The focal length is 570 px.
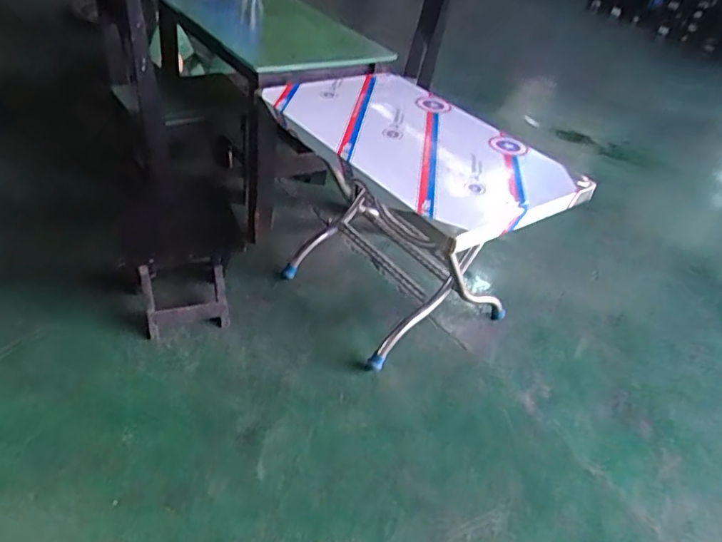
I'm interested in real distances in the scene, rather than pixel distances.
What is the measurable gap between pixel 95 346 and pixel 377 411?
0.806 meters

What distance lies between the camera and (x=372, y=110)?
7.022 feet

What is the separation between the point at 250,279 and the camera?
1854 mm

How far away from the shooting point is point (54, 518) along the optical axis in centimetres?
119.4

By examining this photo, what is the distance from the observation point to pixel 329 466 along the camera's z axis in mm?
1335

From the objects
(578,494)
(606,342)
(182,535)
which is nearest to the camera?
(182,535)

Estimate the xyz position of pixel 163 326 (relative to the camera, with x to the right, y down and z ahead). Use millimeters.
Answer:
(-552, 157, 1582)

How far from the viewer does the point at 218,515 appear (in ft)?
4.038

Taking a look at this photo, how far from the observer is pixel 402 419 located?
1458mm

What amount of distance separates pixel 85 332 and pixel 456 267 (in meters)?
1.065

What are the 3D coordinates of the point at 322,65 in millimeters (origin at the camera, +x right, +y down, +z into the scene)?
(-130, -700, 1932)

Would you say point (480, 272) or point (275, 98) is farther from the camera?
point (480, 272)

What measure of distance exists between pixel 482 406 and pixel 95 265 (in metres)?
1.307

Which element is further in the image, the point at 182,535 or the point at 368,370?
the point at 368,370

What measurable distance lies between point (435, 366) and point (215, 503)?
0.706 metres

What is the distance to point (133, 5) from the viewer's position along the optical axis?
1552 mm

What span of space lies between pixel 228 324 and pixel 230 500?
528 millimetres

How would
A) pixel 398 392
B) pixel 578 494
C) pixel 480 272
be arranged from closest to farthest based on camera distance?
1. pixel 578 494
2. pixel 398 392
3. pixel 480 272

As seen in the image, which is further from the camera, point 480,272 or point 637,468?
point 480,272

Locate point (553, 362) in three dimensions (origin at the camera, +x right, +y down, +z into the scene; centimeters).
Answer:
(55.7, 26.6, 164.0)

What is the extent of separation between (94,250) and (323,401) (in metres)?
0.973

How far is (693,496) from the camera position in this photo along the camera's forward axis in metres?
1.341

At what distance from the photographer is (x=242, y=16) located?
7.069ft
